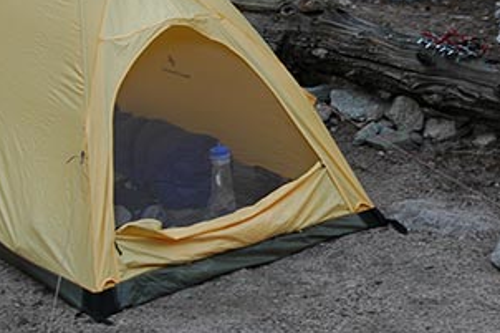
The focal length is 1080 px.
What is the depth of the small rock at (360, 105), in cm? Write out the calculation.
Edge pixels: (328, 100), (385, 110)
Actual span ≈ 36.2 cm
Apparent span = √((385 − 328)² + (110 − 100)²) = 58 px
Distance from the camera = focal length × actual span / apparent span = 1080 × 36.2 / 58 = 674.1 cm
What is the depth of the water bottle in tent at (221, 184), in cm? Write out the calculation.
Edge pixels: (218, 142), (218, 216)
Actual span ≈ 35.7 cm
Apparent span = 216 − 142 = 74 px
Distance from the camera = focal length × actual span / apparent span = 1080 × 35.7 / 74 = 521.0 cm
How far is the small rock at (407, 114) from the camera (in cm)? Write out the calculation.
Edge pixels: (385, 114), (424, 114)
Actual span ≈ 23.8 cm
Apparent span = 424 − 385 = 39 px
Distance from the camera = focal length × actual span / apparent span = 1080 × 23.8 / 39 = 659.1 cm
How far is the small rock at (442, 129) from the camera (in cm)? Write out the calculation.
Edge pixels: (423, 129), (457, 129)
Actual span ≈ 20.4 cm
Apparent span = 457 − 423 = 34 px
Distance from the camera = focal length × actual span / apparent span = 1080 × 20.4 / 34 = 648.0 cm
